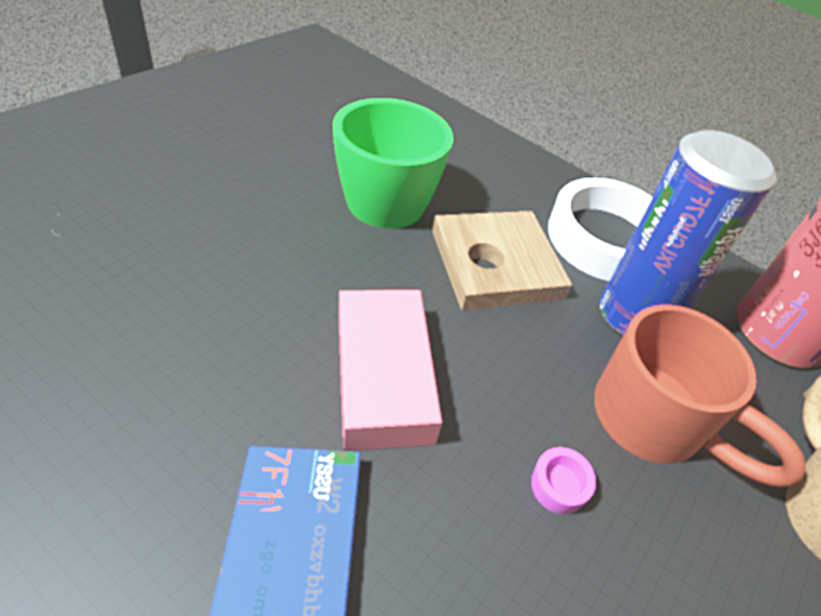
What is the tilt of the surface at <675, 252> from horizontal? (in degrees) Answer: ~90°.
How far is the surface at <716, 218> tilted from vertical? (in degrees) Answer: ~0°.
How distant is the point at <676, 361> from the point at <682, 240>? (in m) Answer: ~0.08 m.
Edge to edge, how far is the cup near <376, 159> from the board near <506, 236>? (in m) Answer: ~0.01 m.
